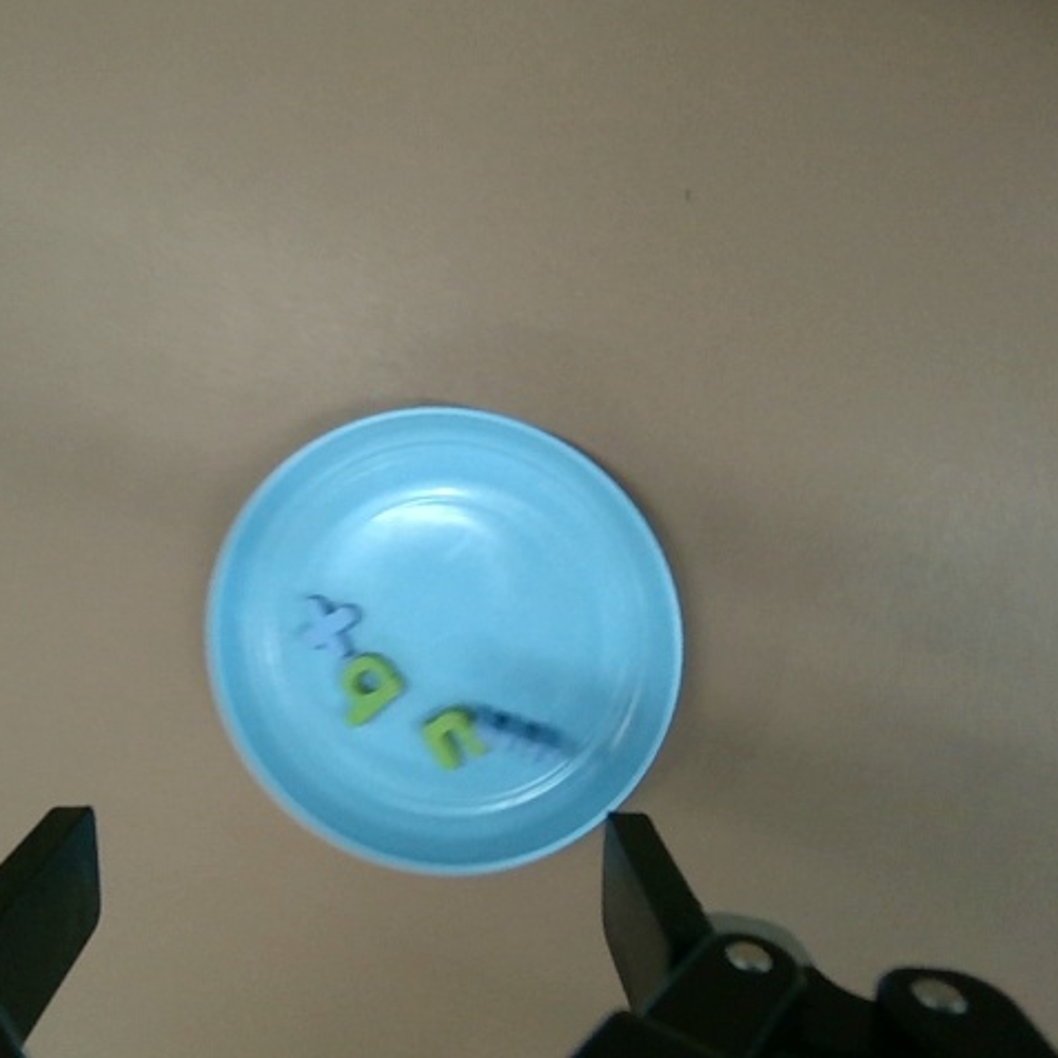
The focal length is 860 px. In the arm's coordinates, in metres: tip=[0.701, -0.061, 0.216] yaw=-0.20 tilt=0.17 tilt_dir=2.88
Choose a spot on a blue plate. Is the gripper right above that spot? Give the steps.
Blue plate: at (444, 635)
Going straight down, the gripper lands at: (464, 637)
Gap right in the picture ≈ -0.009 m
Gap up in the picture ≈ 0.000 m
Picture right, in the arm's axes = (cos(yaw), sin(yaw)) = (cos(-0.20), sin(-0.20)) = (0.980, -0.199)
Picture up, in the arm's axes = (-sin(yaw), cos(yaw)) = (0.199, 0.980)
Move = gap right × picture right + gap up × picture up = -0.009 × (0.980, -0.199) + 0.000 × (0.199, 0.980) = (-0.009, 0.002) m
Target = tip + move = (0.701, -0.061) + (-0.009, 0.002) = (0.692, -0.059) m
Distance to move = √((-0.009)² + 0.002²) = 0.009 m
Lined up (within 0.02 m)? 0.009 < 0.02, so yes
